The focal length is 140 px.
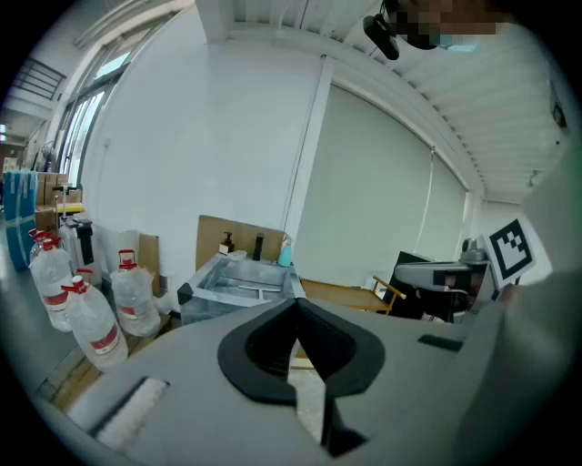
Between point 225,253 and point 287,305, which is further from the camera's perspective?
point 225,253

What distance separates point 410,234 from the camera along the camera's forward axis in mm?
1416

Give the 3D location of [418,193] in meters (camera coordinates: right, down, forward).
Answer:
(1.585, -0.481, 1.342)

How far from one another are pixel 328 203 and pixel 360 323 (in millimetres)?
1165

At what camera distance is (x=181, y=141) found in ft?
2.411

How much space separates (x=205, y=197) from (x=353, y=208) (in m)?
1.216

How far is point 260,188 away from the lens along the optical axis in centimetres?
89.7

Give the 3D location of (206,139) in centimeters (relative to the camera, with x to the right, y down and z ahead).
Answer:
(-60.9, -65.1, 77.2)

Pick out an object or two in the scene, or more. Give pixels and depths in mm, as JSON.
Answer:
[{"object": "sink", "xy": [207, 284], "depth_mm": 564}]

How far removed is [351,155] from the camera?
111.2 centimetres

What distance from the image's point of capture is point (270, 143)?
2.809 ft

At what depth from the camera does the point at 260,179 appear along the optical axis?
2.911 ft

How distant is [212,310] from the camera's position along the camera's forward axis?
40.2 centimetres

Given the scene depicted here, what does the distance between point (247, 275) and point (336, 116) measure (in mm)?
1502

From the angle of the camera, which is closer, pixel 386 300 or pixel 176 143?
pixel 176 143

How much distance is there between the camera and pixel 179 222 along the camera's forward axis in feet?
2.723

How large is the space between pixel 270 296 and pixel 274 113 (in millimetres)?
1231

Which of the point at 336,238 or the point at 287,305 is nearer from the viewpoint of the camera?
the point at 287,305
